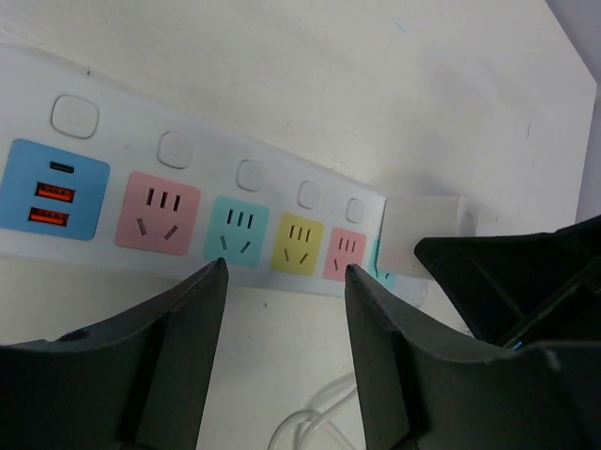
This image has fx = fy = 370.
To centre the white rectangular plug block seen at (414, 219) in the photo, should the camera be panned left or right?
right
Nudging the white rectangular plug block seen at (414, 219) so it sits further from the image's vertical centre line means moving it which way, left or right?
right
